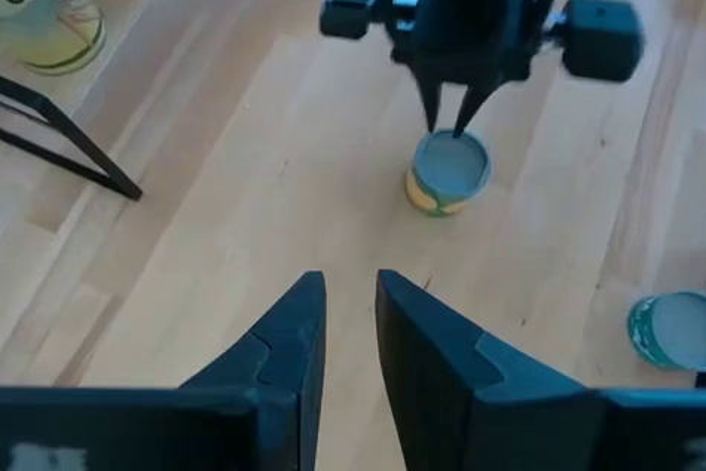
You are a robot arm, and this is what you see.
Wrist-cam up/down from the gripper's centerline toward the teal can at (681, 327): down
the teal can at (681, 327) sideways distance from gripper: 30 centimeters to the right
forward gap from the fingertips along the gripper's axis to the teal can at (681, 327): 23 centimeters
